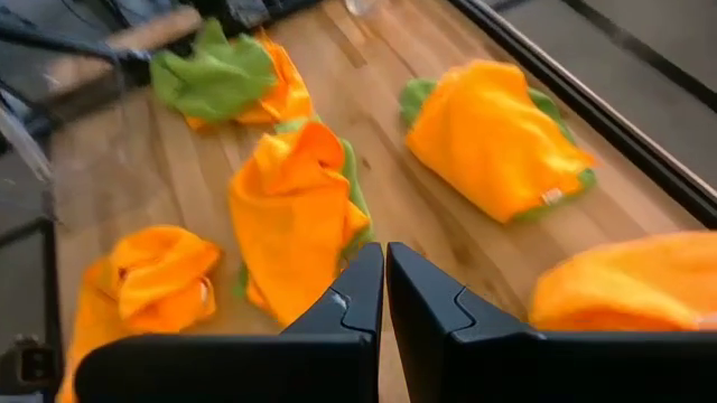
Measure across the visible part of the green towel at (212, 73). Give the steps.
Actual size: about 18.6 cm
Endpoints: (167, 103), (259, 43)
Apparent size = sqrt((259 - 167)^2 + (103 - 43)^2) = 110 px
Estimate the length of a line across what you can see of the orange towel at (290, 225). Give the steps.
Actual size: about 14.6 cm
Endpoints: (238, 241), (355, 206)
Apparent size = sqrt((355 - 238)^2 + (241 - 206)^2) = 122 px
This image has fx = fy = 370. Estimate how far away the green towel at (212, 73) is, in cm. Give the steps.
Depth = focal length * actual size / apparent size = 370 * 18.6 / 110 = 62.6 cm
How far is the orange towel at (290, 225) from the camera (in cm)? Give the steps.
Depth = focal length * actual size / apparent size = 370 * 14.6 / 122 = 44.3 cm
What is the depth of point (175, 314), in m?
0.420
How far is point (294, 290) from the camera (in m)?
0.407
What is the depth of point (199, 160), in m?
0.555
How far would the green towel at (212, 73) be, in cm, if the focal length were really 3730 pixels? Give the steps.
Depth = focal length * actual size / apparent size = 3730 * 18.6 / 110 = 630.7 cm
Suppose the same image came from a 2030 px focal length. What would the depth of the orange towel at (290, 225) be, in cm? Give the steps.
Depth = focal length * actual size / apparent size = 2030 * 14.6 / 122 = 242.9 cm
